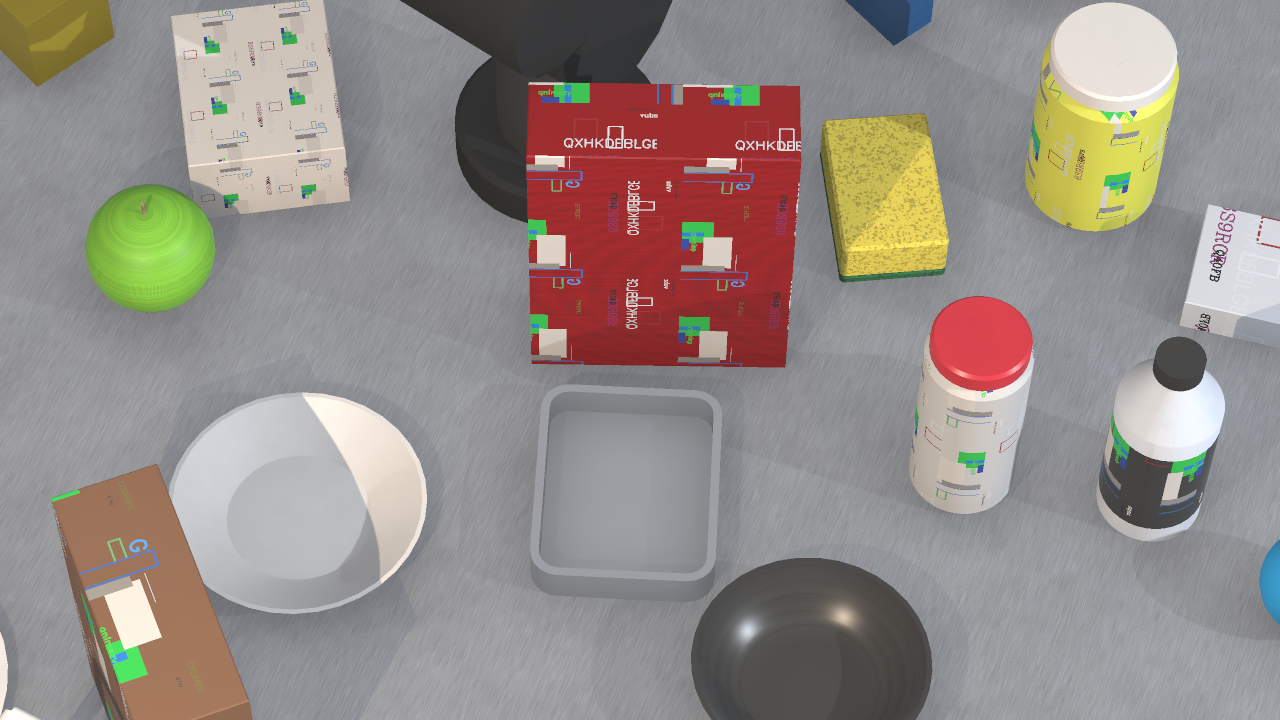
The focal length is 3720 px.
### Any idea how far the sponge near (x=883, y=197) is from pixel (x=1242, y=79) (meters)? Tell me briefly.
0.28m or so.

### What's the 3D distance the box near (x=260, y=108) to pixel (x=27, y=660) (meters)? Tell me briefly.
approx 0.40m

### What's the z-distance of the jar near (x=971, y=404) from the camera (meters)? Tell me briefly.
About 2.19m.

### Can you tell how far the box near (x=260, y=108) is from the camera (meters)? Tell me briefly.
I'd estimate 2.39m.

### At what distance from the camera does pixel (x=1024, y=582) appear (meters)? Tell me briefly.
It's roughly 2.27m from the lens.

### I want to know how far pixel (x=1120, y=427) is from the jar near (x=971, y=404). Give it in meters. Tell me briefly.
Approximately 0.10m.

